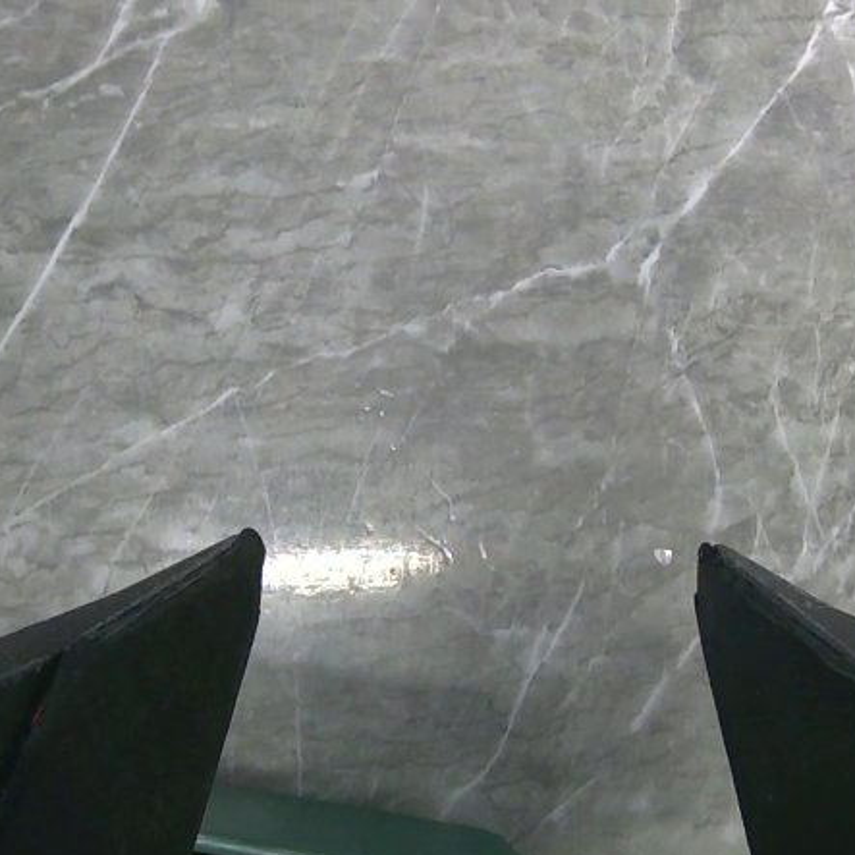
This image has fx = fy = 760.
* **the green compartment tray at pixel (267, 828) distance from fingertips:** 11.3 centimeters
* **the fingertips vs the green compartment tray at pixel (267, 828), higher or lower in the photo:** higher
